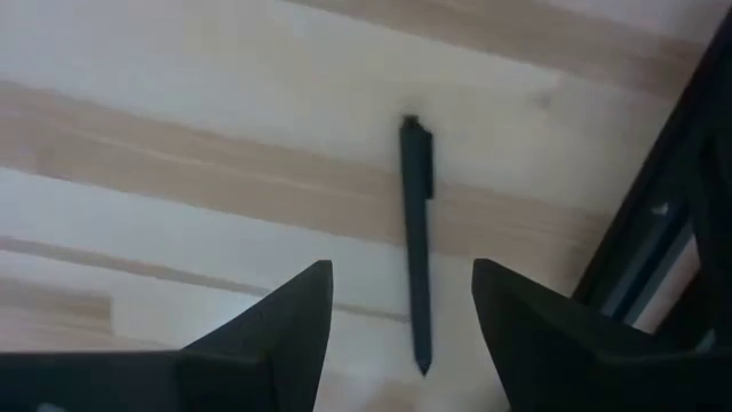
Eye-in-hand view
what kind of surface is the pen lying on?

a light wooden surface

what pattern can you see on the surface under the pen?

it has wide bands of paler and darker tan running across it.

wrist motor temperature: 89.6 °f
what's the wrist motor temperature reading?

the wrist motor is reading 89.6 °f.

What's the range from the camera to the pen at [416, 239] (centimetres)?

17.1

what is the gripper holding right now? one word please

nothing

